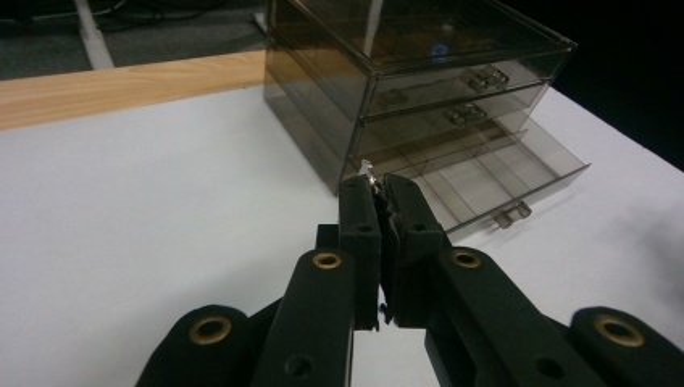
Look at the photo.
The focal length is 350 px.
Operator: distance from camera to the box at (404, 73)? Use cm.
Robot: ~21.2 centimeters
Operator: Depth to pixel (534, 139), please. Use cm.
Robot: ~35.6 centimeters
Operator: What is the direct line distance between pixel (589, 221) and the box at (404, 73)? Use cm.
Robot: ~23.3 centimeters
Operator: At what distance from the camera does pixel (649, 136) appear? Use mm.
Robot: ~670 millimeters
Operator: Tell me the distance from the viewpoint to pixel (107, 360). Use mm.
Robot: ~172 millimeters
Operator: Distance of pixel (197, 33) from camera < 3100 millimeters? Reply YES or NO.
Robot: YES
